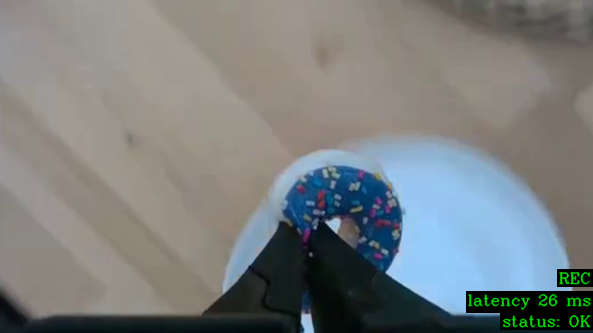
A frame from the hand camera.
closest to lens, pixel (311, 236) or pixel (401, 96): pixel (311, 236)
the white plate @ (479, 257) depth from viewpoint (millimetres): 217
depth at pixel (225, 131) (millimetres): 215
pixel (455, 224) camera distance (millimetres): 216
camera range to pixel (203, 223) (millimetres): 218
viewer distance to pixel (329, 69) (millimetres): 216
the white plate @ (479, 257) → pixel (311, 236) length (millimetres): 164
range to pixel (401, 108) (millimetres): 220
